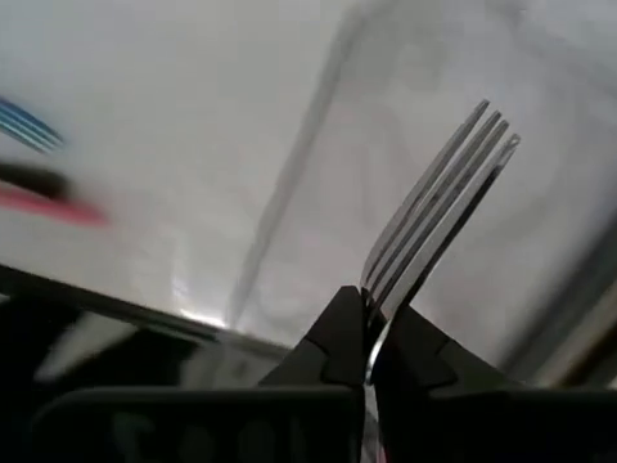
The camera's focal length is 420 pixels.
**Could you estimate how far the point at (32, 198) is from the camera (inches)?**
Around 10.8in.

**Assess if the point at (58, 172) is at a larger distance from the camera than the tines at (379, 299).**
Yes.

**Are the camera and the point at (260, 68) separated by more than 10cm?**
Yes.

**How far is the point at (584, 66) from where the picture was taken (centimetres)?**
Around 21.5cm.

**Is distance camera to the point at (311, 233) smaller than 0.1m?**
No.

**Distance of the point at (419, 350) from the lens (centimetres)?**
Around 6.9cm.

